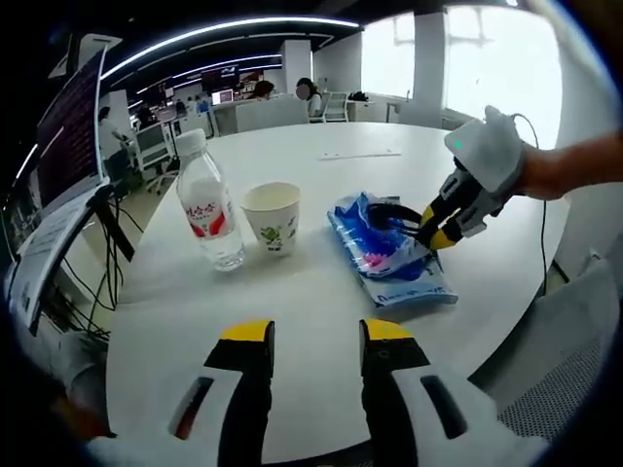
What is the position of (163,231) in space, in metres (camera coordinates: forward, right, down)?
(0.321, -0.304, -0.002)

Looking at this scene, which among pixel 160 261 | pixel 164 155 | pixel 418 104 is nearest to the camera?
pixel 160 261

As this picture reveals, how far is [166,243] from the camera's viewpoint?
29.4cm

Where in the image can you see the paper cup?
[271, 217]

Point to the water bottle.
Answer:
(209,208)

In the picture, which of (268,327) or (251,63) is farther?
(251,63)

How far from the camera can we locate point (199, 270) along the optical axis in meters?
0.251

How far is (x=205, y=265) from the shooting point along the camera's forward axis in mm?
260

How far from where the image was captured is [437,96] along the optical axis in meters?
2.081

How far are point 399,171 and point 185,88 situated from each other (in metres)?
6.023

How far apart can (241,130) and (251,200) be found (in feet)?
3.305

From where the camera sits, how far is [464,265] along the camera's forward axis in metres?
0.249

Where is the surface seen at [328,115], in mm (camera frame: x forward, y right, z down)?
(2950, 178, -1891)

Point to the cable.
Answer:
[393, 216]

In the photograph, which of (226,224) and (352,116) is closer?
(226,224)

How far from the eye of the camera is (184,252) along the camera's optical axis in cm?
27.8

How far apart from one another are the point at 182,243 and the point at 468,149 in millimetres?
409

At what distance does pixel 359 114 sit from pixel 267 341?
11.960 feet

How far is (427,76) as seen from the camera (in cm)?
205.4

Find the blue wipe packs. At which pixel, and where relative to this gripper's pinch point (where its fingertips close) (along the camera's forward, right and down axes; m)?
(384, 255), offset (0.120, 0.085, -0.022)

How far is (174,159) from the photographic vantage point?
2.651 m
